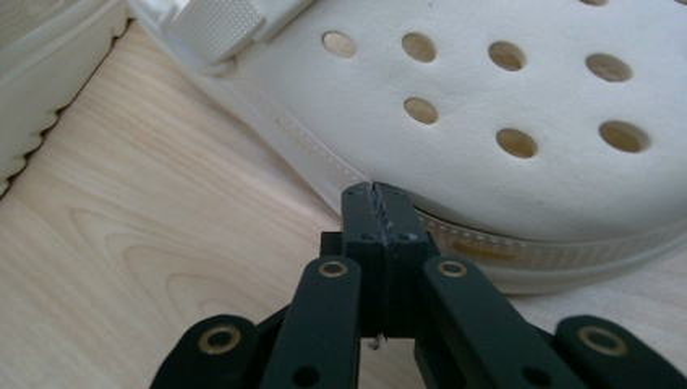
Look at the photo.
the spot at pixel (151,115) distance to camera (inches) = 7.7
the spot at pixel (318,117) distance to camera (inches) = 5.1
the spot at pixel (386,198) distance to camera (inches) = 4.0
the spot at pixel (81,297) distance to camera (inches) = 6.6
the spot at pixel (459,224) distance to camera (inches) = 4.2
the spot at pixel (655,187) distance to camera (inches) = 3.5
